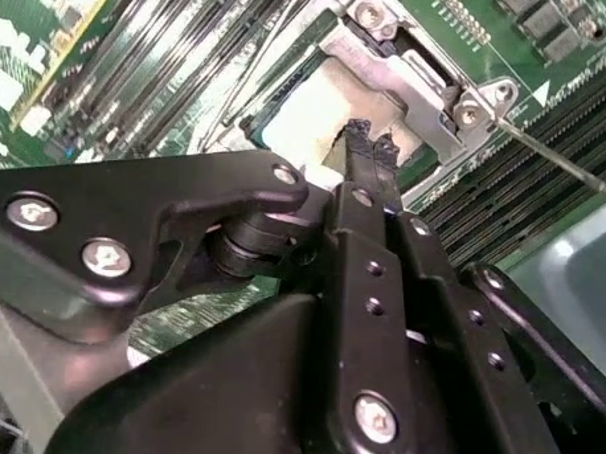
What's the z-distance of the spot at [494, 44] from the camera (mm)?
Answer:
160 millimetres
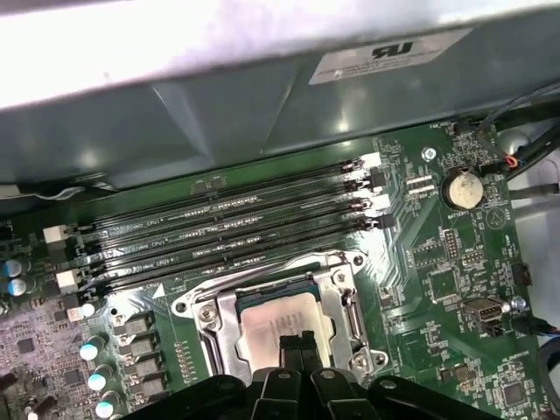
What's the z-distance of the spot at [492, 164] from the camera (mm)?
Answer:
187 millimetres
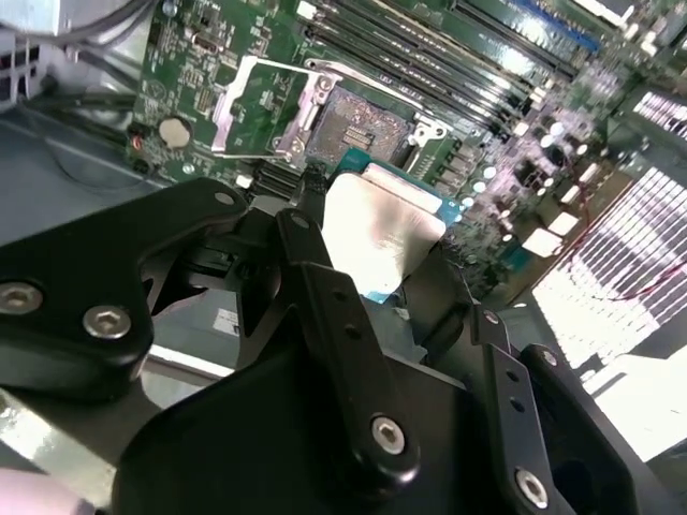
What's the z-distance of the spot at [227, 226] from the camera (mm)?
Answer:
100 millimetres
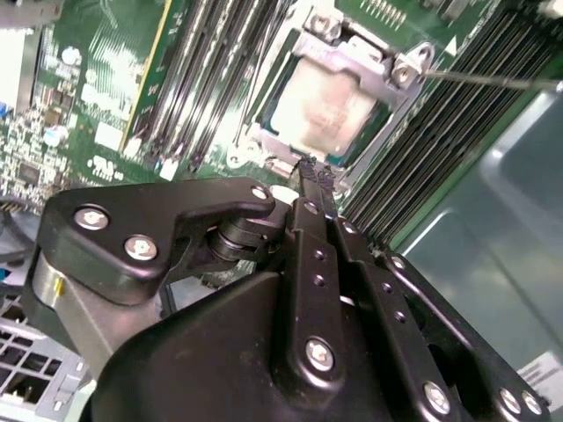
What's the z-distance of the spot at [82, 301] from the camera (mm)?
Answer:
67 millimetres
